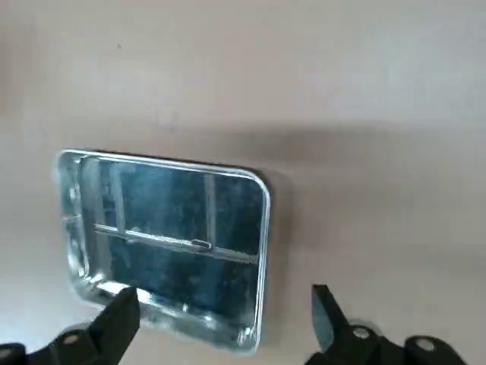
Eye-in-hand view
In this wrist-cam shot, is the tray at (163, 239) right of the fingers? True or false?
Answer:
False.
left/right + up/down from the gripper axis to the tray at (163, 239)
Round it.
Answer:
Left by 8 cm; down by 3 cm.
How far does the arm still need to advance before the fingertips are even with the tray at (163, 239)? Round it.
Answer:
18 cm.
